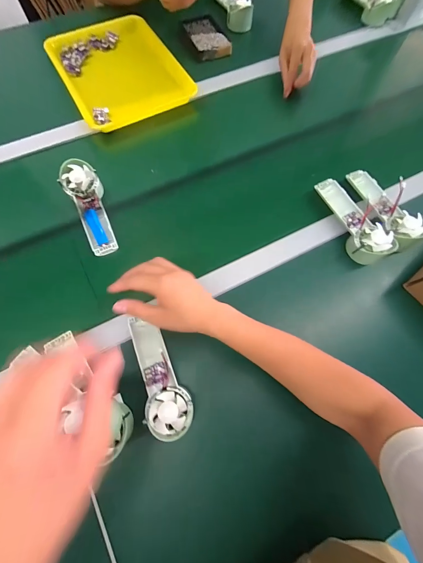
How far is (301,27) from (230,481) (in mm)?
895

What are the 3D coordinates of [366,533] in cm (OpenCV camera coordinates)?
(17.3, 28.1, 28.7)

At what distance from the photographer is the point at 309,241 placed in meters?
0.47

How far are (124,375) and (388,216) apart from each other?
1.789 feet

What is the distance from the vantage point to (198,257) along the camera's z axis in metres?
0.62

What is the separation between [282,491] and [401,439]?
0.661ft

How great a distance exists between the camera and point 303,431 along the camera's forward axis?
14.09 inches

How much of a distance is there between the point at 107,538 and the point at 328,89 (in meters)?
1.21

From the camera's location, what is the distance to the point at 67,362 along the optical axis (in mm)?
169

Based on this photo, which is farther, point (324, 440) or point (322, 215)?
point (322, 215)

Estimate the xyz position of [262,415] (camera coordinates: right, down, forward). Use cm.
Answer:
(7.9, 20.7, 39.9)

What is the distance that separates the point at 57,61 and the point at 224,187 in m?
0.49

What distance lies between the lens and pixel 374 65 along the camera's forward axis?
2.732 feet

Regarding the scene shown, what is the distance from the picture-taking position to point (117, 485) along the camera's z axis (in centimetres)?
36.3

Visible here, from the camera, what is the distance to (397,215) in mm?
475

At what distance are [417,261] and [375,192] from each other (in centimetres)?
15.4

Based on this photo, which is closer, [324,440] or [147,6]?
[324,440]

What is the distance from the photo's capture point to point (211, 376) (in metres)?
0.44

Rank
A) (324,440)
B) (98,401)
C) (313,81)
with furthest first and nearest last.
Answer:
1. (313,81)
2. (324,440)
3. (98,401)

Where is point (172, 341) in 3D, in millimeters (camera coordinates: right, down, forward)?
(-69, 106, 451)

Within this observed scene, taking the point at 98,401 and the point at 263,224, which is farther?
the point at 263,224

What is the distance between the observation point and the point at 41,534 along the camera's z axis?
14.7cm

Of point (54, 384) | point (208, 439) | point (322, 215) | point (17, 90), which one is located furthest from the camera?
point (17, 90)
